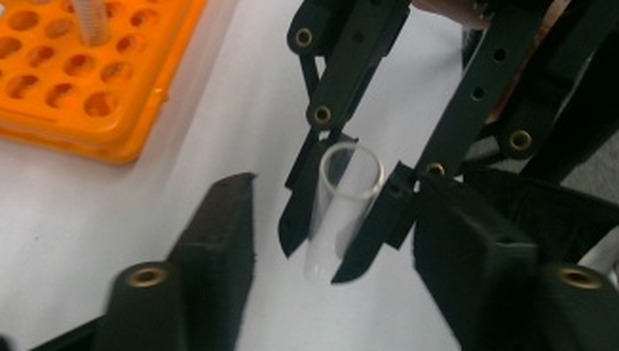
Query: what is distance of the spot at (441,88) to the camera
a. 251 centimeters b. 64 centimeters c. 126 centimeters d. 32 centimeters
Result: d. 32 centimeters
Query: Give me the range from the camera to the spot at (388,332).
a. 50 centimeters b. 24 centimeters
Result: b. 24 centimeters
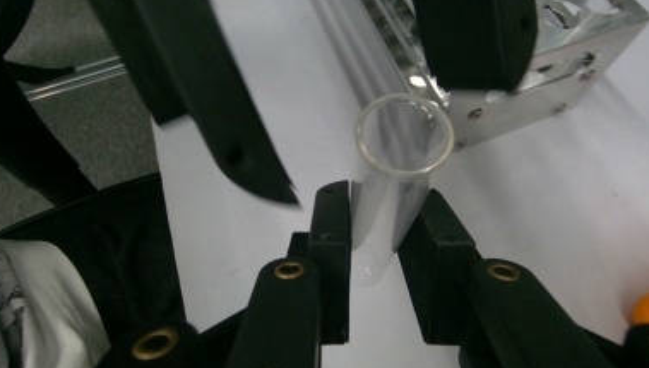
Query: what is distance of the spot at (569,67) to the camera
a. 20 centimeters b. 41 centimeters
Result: a. 20 centimeters
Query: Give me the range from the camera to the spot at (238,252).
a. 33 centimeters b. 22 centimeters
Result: b. 22 centimeters
